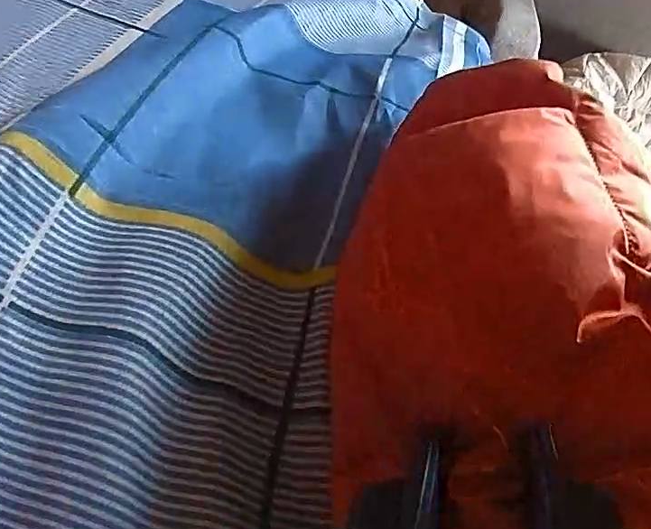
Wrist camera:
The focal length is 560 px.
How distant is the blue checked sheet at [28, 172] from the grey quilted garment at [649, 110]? 89.9 cm
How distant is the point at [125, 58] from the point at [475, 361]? 18.5 cm
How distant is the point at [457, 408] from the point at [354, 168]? 12.9 cm
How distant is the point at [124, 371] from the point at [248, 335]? 3.8 cm
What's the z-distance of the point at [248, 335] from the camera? 15.8 cm
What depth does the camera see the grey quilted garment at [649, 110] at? 77.5 cm
